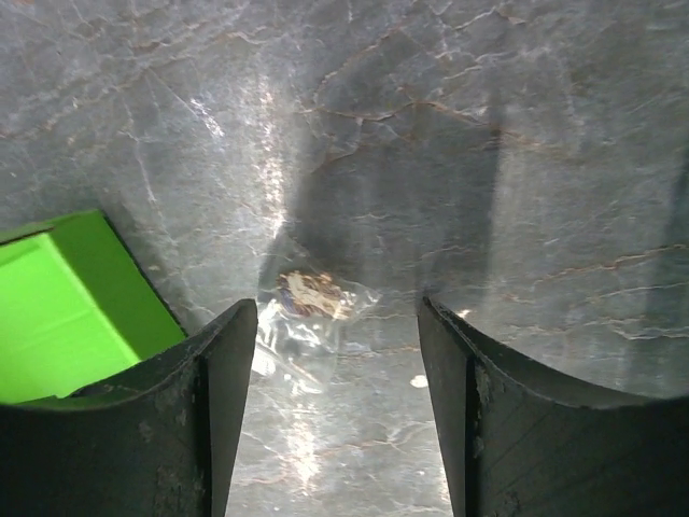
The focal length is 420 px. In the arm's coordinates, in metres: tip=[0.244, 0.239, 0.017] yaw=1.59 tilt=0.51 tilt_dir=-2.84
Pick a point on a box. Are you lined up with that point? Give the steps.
Box: at (75, 253)
Spot straight below the gripper: (339, 301)
Error right in the image ≈ -0.083 m
Error up in the image ≈ 0.025 m
Image right, in the arm's axes = (cos(yaw), sin(yaw)) = (cos(1.59), sin(1.59)) = (-0.019, 1.000)
Image up, in the arm's axes = (-sin(yaw), cos(yaw)) = (-1.000, -0.019)
Move = error right * image right + error up * image up = -0.083 * (-0.019, 1.000) + 0.025 * (-1.000, -0.019) = (-0.023, -0.083) m
New position = tip + move = (0.244, 0.239) + (-0.023, -0.083) = (0.221, 0.156) m
Distance to move = sqrt((-0.023)^2 + (-0.083)^2) = 0.086 m
Lined up (within 0.02 m)? 0.086 >= 0.02, so no
